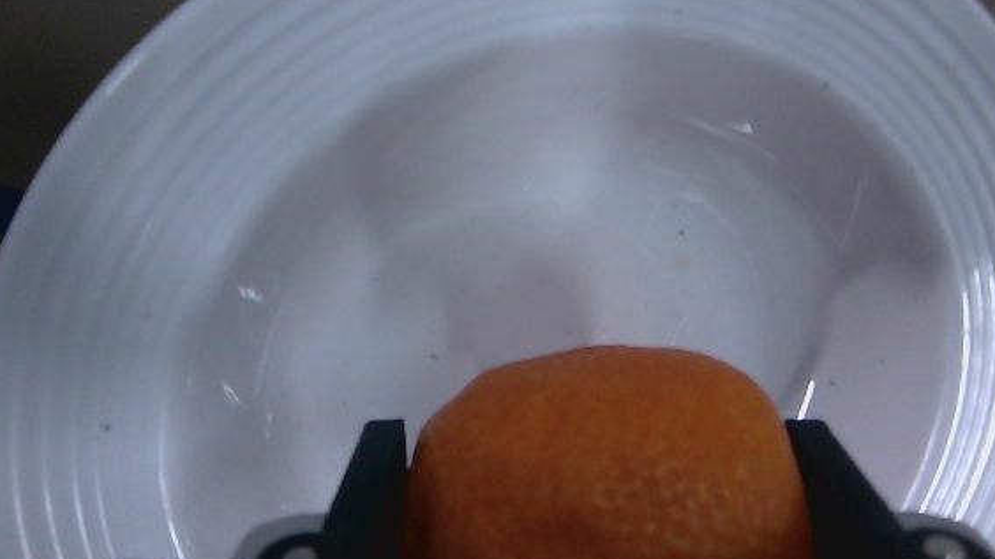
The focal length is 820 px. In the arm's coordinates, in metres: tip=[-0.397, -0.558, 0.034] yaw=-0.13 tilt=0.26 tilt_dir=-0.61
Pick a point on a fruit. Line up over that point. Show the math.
Fruit: pixel (600, 469)
Where the gripper would land: (550, 385)
Gap right in the picture: about -0.009 m, ignoring height (the point only appears right of the landing spot because of the viewpoint)
Gap up in the picture: about 0.021 m, ignoring height (the point only appears below the landing spot because of the viewpoint)
Picture right, in the arm's axes = (cos(yaw), sin(yaw)) = (cos(-0.13), sin(-0.13)) = (0.992, -0.130)
Picture up, in the arm's axes = (-sin(yaw), cos(yaw)) = (0.130, 0.992)
Move = gap right * picture right + gap up * picture up = -0.009 * (0.992, -0.130) + 0.021 * (0.130, 0.992) = (-0.006, 0.022) m
New position = tip + move = (-0.397, -0.558) + (-0.006, 0.022) = (-0.403, -0.536) m
Distance to move = sqrt((-0.006)^2 + 0.022^2) = 0.023 m
Lined up before the move (within 0.02 m)? 0.023 >= 0.02, so no
